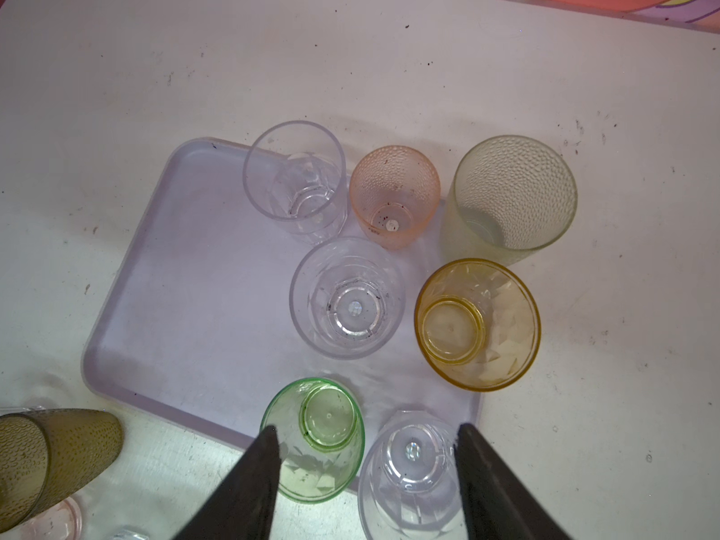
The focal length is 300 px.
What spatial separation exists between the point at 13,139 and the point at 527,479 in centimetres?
68.3

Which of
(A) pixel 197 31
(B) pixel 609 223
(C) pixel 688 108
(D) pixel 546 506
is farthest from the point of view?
(A) pixel 197 31

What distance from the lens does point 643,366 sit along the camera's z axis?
0.893 feet

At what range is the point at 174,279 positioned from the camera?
1.062ft

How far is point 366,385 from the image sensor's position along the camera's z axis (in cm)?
28.6

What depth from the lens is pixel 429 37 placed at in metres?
0.376

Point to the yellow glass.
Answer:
(478,324)

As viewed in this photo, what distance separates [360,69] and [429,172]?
0.678 ft

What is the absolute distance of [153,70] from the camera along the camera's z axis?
39.5 cm

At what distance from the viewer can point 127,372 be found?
0.304m

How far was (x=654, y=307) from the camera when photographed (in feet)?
0.928

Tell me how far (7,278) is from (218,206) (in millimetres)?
249

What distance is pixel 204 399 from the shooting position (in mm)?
293

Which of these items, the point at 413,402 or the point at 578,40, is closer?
the point at 413,402

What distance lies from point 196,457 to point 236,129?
332 millimetres

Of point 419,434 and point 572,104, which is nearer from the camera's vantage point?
point 419,434

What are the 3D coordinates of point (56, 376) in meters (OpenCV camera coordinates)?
(-0.311, 0.103, 0.312)

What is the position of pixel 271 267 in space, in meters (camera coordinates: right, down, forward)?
(-0.093, -0.003, 0.320)
